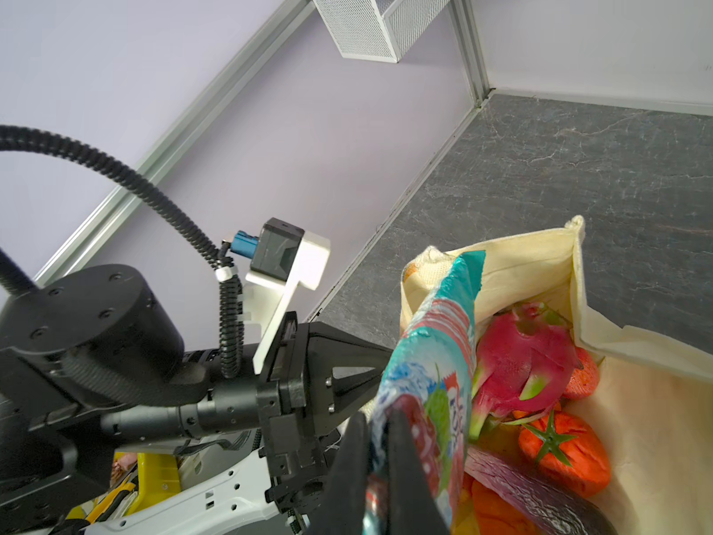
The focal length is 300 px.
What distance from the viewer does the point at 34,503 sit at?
187mm

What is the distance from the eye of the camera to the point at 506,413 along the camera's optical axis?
0.300 metres

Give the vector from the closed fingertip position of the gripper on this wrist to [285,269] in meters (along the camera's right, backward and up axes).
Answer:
(-0.050, -0.100, 0.046)

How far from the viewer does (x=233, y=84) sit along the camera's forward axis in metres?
0.438

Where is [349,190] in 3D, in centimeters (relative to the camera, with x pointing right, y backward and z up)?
(-1.3, -65.1, 15.8)

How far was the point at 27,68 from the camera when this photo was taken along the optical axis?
351mm

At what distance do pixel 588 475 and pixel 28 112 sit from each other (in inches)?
27.24

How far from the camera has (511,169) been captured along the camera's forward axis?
1.837 ft

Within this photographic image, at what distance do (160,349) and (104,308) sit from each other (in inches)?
1.44

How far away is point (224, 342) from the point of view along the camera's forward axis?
0.640ft

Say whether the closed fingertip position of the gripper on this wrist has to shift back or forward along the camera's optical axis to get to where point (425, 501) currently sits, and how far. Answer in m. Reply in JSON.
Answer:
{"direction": "back", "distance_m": 0.034}

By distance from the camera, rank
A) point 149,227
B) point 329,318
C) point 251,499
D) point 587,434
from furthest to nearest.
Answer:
1. point 329,318
2. point 149,227
3. point 251,499
4. point 587,434

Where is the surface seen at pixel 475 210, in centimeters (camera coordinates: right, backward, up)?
(23.3, -56.7, 10.5)

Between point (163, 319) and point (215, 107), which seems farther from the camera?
point (215, 107)

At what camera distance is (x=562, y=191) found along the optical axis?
1.592 feet

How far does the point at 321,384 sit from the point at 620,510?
290 mm

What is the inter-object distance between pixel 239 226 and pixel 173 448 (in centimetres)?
38.6

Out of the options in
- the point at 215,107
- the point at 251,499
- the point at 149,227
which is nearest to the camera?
the point at 251,499

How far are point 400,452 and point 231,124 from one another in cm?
51.8

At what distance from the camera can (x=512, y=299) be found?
10.31 inches

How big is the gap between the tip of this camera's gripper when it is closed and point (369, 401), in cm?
15.4

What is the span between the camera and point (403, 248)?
0.622 metres

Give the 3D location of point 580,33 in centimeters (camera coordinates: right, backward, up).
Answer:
(38.8, -48.0, 37.9)

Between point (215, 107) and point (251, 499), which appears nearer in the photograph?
point (251, 499)

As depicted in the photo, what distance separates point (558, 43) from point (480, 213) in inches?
12.66

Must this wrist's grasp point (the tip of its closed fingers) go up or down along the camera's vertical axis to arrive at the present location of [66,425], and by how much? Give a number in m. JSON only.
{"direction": "down", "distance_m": 0.036}

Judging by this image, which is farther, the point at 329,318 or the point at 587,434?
the point at 329,318
